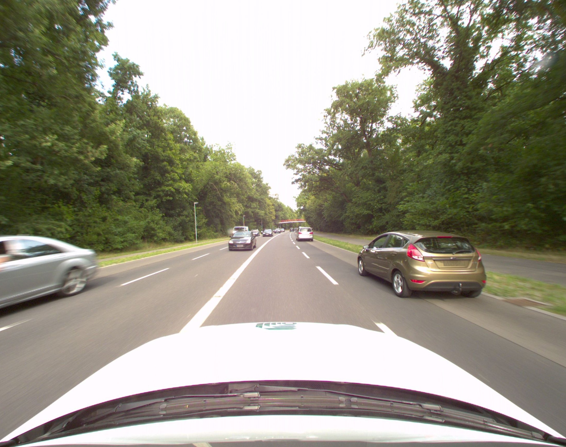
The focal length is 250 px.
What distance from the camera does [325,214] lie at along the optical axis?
5152cm

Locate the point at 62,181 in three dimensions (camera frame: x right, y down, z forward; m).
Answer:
(-11.32, -2.12, 12.48)

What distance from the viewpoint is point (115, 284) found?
707cm

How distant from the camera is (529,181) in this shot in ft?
38.1

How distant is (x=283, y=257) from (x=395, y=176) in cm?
2555

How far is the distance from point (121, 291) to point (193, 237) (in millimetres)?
31714

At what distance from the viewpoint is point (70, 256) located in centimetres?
586

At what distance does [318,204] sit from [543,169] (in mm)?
43991

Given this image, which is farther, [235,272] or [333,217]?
[333,217]

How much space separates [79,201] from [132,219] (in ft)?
14.1

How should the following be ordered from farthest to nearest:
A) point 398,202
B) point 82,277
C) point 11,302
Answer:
point 398,202 → point 82,277 → point 11,302

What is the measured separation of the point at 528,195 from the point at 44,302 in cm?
1764

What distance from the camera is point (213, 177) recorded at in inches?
1533

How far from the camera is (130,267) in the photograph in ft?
33.4

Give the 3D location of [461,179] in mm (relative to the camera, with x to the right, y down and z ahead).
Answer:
(13515, -3309, 19767)

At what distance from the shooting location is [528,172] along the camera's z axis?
11.6 m

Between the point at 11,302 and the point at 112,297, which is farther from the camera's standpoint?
the point at 112,297

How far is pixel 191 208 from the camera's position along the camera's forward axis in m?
38.5

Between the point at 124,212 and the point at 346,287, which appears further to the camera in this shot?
the point at 124,212

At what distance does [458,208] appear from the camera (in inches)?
660

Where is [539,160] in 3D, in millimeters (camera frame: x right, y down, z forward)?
(10830, -2619, 11153)

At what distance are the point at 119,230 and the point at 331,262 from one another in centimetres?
1678

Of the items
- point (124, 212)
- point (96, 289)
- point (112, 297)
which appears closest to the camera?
point (112, 297)
